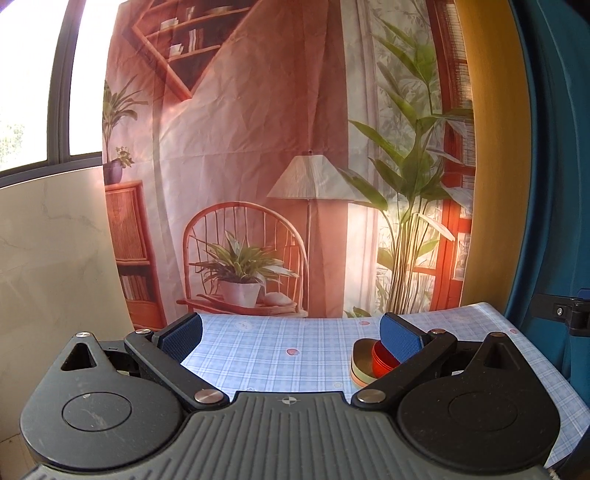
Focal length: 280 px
[request] So how much further back is point (101, 275) than point (149, 119), then, in cm? Digits only.
[reply] 24.3
[request] So how much further back is point (483, 292) than point (406, 88), then, in cm? Digits only.
[reply] 12.0
[request] Measure the straight-line distance from point (149, 119) to point (202, 52). Give it in cm. Digits only.
[reply] 25.4
